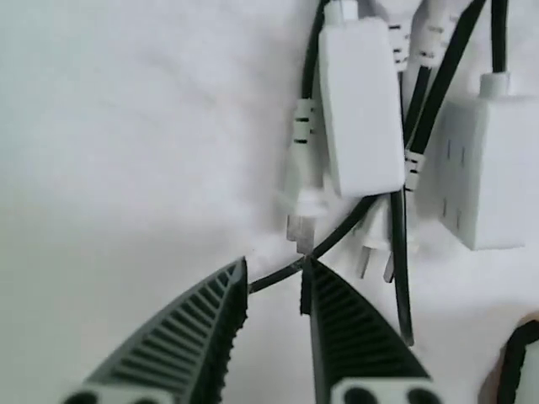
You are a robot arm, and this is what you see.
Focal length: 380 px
If your gaze crosses the photo side to side and lands on the white adapter at (485, 156) earlier than the white plug block at (358, 77), which edge is it heading toward, right or left?

left

An arm moving in from the image's right side grabs the first object it reaches horizontally. Which is it, the white two-prong plug at (373, 233) or the white adapter at (485, 156)?

the white adapter

Moving sideways at a steady speed, the white two-prong plug at (373, 233) would exit the picture slowest by heading which way, left or right?

left

